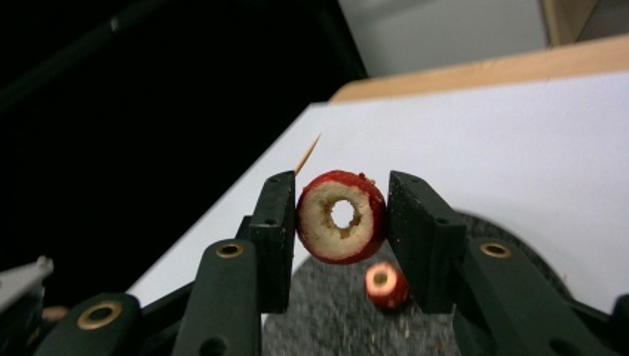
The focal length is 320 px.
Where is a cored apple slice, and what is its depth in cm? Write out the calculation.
Position in the image: (341, 245)
Edge pixels: (341, 171), (341, 263)
Size in the image = 263 - 171 = 92 px
Physical size ~ 2.5 cm
Distance = focal length * physical size / size in the image = 320 * 2.5 / 92 = 8.7 cm
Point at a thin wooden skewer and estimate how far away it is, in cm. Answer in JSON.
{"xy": [310, 149], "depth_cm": 50.8}
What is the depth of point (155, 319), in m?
0.06
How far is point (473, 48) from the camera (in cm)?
137.5
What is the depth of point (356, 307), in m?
0.24
